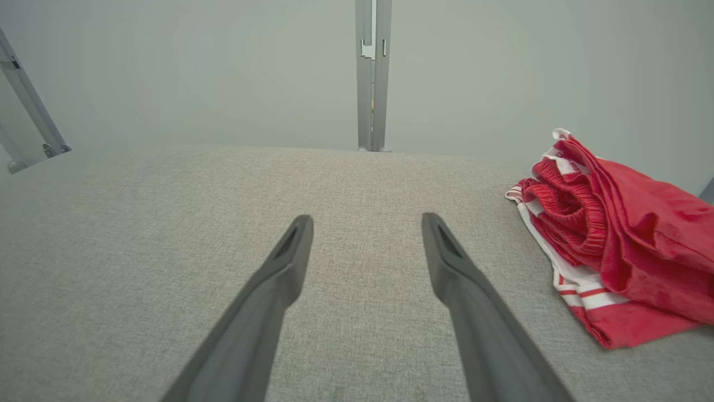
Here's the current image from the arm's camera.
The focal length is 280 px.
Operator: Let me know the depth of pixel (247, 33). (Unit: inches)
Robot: Looking through the camera, pixel (247, 33) is about 25.4 in away.
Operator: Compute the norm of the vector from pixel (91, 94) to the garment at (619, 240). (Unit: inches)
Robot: From pixel (91, 94) to the garment at (619, 240) it is 45.7 in.
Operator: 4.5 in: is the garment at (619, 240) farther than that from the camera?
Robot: Yep
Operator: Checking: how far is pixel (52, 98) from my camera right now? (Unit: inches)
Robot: The camera's distance to pixel (52, 98) comes out to 30.7 in.
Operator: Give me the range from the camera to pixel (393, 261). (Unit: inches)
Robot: In this image, the depth of pixel (393, 261) is roughly 9.5 in.
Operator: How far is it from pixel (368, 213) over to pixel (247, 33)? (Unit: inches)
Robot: The Euclidean distance from pixel (368, 213) to pixel (247, 33) measures 23.7 in.
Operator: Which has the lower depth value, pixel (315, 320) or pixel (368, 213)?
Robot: In the comparison between pixel (315, 320) and pixel (368, 213), the closer to the camera is pixel (315, 320).
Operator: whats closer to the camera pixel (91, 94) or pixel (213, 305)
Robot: In the depth comparison of pixel (91, 94) and pixel (213, 305), the closer one is pixel (213, 305).
